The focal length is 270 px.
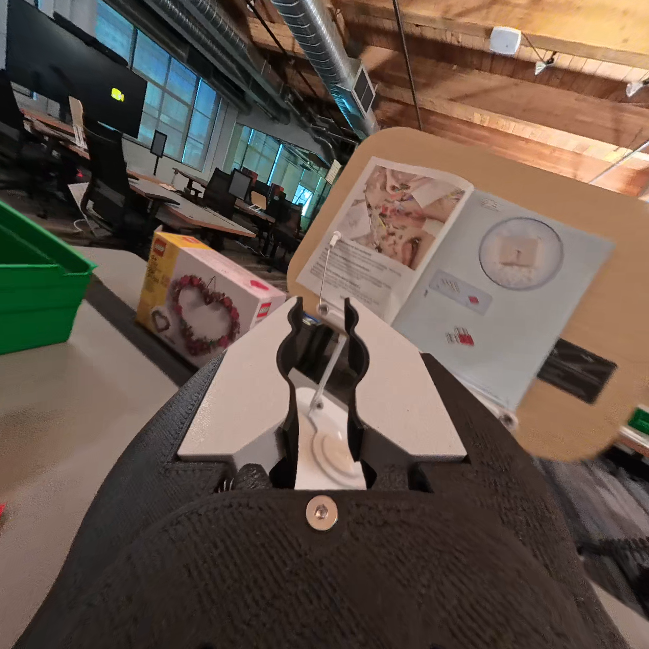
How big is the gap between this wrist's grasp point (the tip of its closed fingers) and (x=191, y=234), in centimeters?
456.6

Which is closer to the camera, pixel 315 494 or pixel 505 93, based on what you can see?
pixel 315 494

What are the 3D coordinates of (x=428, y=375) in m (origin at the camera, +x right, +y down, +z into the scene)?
(0.033, 0.016, 0.086)

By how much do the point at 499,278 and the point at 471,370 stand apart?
0.297 ft

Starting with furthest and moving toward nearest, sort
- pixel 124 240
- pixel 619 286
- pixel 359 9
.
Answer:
pixel 359 9 → pixel 124 240 → pixel 619 286

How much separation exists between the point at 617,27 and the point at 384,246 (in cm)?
353.8

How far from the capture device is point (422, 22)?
8.708 ft

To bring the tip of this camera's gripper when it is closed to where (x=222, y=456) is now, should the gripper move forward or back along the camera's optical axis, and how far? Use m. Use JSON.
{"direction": "back", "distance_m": 0.089}

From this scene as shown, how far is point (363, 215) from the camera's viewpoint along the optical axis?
305 mm

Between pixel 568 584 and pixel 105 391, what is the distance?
14.33 inches

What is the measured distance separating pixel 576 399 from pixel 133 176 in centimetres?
302.0

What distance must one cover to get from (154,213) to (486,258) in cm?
246.7

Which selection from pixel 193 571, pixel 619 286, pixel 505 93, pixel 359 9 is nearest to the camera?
pixel 193 571

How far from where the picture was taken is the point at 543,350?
0.238 meters

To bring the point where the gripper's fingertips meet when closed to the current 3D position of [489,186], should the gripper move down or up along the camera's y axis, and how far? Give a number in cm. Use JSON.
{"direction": "up", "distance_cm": 12.3}

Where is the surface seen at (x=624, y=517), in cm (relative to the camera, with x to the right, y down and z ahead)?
(240.7, 154.7, 218.8)

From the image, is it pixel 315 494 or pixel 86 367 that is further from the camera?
pixel 86 367

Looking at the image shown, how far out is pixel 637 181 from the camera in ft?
12.724

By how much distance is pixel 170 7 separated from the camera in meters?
4.001

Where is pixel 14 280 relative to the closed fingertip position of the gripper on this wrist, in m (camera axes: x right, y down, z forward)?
(-0.277, -0.026, 0.091)

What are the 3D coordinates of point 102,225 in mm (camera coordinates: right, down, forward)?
(-1658, -738, 2032)

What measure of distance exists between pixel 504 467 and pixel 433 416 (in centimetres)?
1.8

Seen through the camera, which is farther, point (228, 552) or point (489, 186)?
point (489, 186)

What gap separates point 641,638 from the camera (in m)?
0.299

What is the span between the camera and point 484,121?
14.157 feet

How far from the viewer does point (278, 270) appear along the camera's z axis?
457.2cm

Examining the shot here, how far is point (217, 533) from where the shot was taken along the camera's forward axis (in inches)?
1.87
